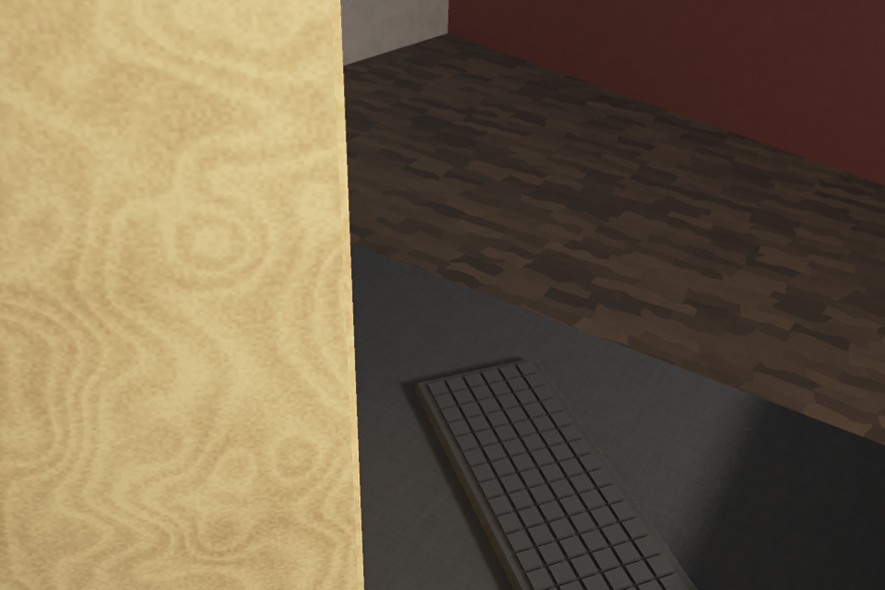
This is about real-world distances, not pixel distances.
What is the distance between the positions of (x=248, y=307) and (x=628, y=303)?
2320 mm

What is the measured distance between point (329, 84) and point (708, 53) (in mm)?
3594

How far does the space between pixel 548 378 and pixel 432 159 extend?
258.2 centimetres

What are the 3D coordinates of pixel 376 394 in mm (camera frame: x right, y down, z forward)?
(-65, 98, 828)

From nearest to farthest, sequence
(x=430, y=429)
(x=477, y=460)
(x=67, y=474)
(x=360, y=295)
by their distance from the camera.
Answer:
(x=67, y=474), (x=477, y=460), (x=430, y=429), (x=360, y=295)

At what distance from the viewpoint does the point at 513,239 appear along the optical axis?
286.8 centimetres

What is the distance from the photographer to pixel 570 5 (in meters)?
3.959

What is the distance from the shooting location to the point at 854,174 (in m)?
3.342

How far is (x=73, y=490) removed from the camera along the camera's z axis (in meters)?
0.398

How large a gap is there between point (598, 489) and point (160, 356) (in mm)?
460

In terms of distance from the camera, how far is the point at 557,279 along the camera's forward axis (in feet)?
8.780

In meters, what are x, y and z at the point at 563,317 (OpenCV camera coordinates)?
(0.363, 0.068, 2.514)

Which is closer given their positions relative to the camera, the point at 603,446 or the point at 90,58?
the point at 90,58

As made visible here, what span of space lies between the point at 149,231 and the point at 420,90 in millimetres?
3702

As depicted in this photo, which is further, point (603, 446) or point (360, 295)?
point (360, 295)

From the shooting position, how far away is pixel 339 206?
33.6 centimetres

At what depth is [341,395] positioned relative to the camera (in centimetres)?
39.5

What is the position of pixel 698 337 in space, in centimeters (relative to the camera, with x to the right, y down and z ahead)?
(74.8, 12.5, 245.4)

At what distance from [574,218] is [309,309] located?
270.2 centimetres

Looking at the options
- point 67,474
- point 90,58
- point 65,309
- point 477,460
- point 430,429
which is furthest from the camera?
point 430,429

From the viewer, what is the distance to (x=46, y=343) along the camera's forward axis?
347 millimetres

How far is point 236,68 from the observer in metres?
0.297
